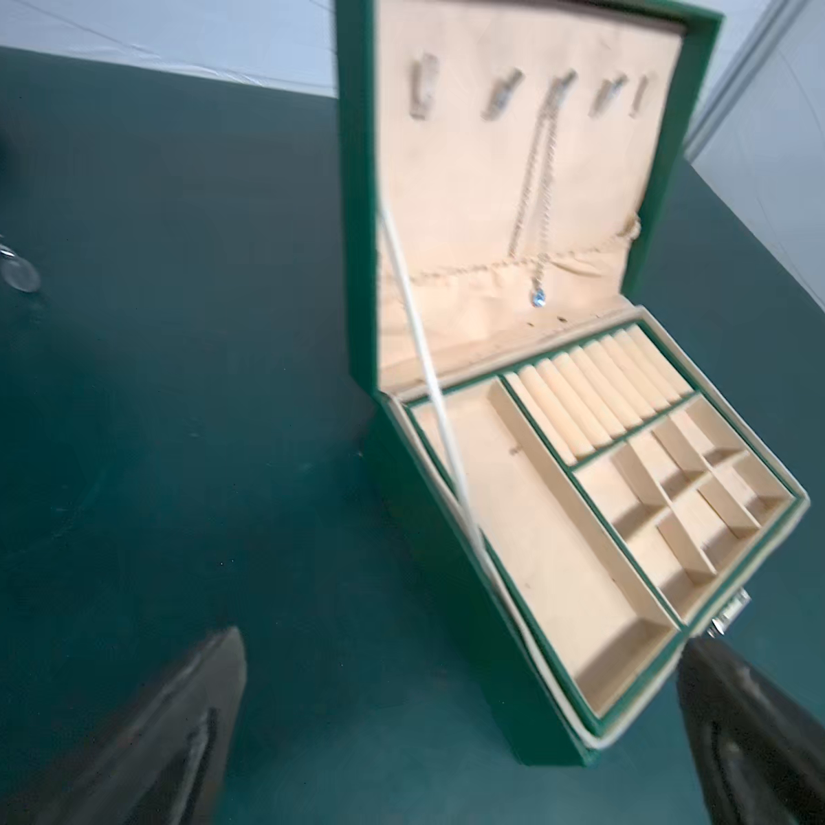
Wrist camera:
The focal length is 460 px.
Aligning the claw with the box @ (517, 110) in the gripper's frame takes 2.6 cm right and 10.3 cm up.
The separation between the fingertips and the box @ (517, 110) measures 21.5 cm.
